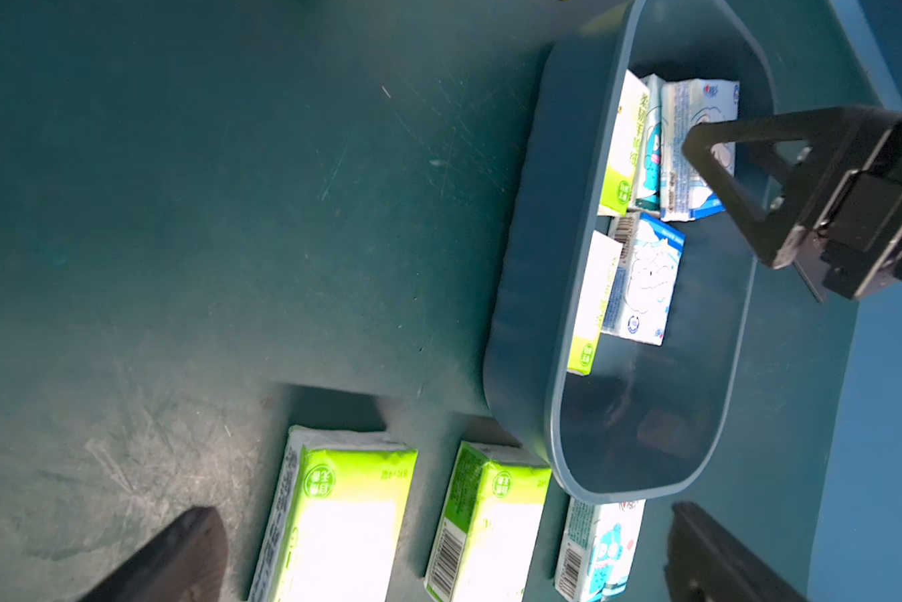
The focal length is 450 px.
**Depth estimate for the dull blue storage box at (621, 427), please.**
28.8cm

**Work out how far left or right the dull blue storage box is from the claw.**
Right: 11.2cm

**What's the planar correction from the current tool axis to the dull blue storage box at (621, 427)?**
Right: 11.2cm / down: 13.8cm

